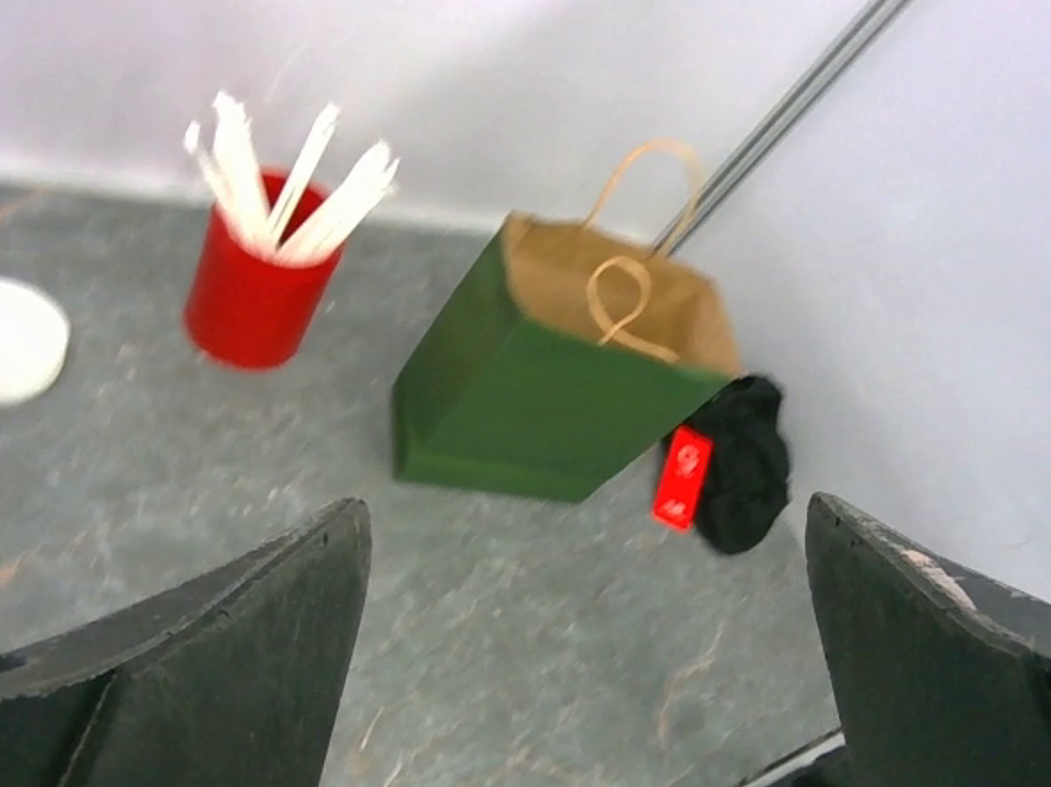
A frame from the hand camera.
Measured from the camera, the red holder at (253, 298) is 25.1 inches away.
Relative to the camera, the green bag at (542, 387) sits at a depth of 25.0 inches.
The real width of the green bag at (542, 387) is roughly 12.8 inches.
